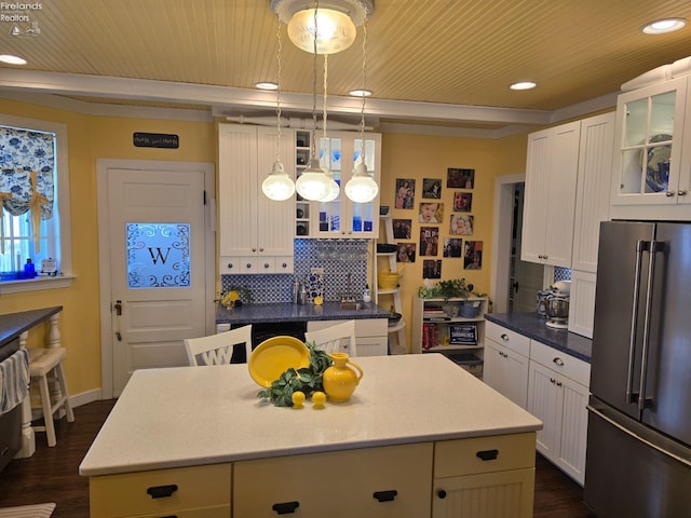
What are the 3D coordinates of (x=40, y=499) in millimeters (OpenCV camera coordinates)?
(-1850, 1457, 2795)

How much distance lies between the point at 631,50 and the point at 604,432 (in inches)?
82.7

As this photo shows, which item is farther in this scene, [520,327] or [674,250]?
[520,327]

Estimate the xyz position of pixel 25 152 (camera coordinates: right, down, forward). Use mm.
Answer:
(-2550, -847, 3670)

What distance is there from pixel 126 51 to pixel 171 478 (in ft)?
7.65

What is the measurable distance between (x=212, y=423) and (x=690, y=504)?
2.08 meters

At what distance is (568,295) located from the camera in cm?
341

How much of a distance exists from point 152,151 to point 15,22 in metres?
1.92

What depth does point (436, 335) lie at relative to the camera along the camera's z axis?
475cm

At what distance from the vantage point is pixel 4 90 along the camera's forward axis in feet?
11.0

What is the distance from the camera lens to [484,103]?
377cm

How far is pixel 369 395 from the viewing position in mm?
2146

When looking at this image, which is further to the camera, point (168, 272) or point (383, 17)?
point (168, 272)

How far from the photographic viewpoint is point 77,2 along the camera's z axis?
2045 mm

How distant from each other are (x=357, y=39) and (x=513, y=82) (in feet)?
4.31

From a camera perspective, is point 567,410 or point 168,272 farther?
point 168,272

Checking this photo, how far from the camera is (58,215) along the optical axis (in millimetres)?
3859

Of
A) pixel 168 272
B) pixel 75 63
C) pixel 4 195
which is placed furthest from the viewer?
pixel 168 272

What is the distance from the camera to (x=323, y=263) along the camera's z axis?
4.45m

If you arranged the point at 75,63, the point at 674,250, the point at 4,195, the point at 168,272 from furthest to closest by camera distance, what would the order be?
the point at 168,272 → the point at 4,195 → the point at 75,63 → the point at 674,250

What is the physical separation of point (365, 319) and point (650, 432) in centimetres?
221

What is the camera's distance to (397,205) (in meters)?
4.67

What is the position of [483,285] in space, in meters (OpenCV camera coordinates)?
(1.48, 0.28, 4.95)
